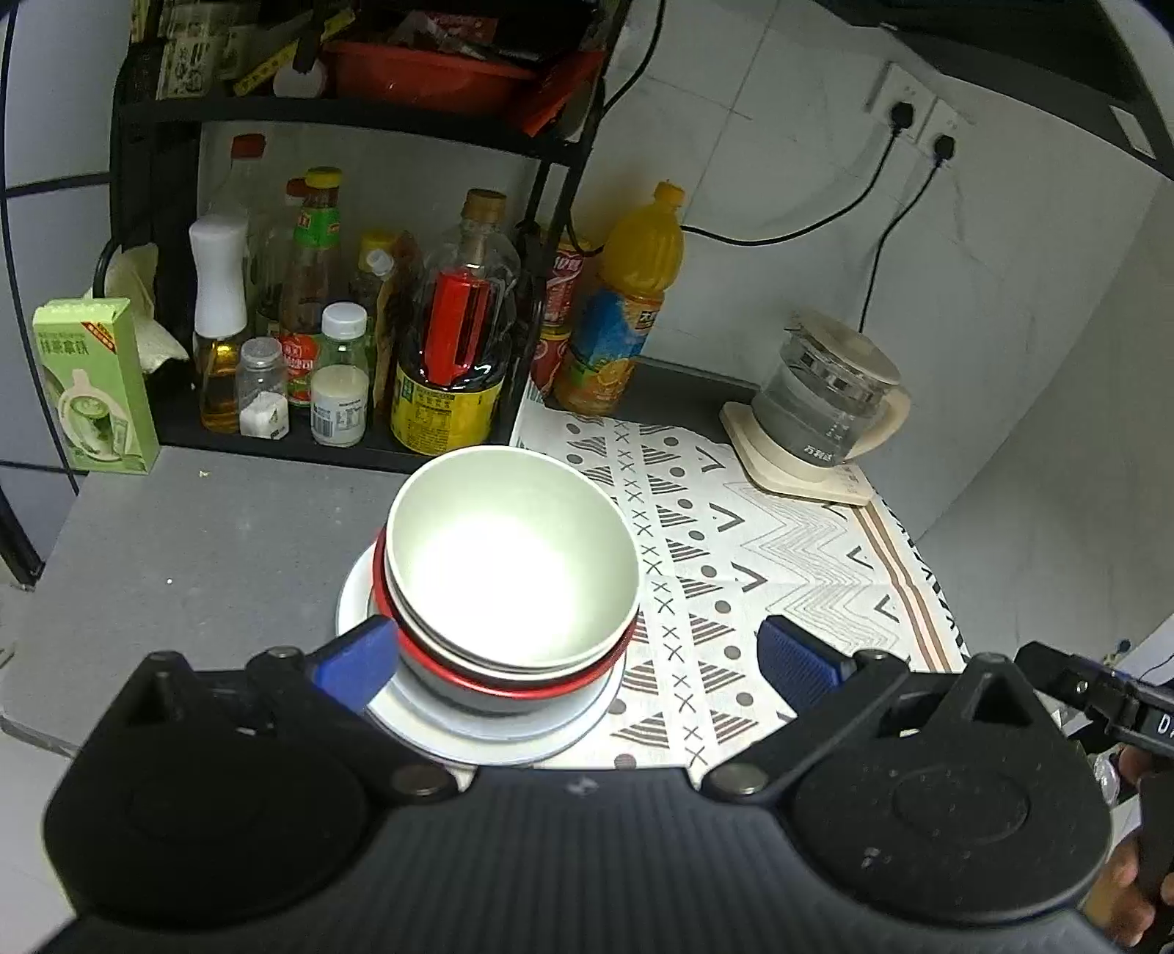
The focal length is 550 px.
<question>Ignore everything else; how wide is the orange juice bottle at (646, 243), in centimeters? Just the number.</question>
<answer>6.7</answer>
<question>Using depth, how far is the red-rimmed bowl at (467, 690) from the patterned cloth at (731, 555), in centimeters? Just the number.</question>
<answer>35.9</answer>
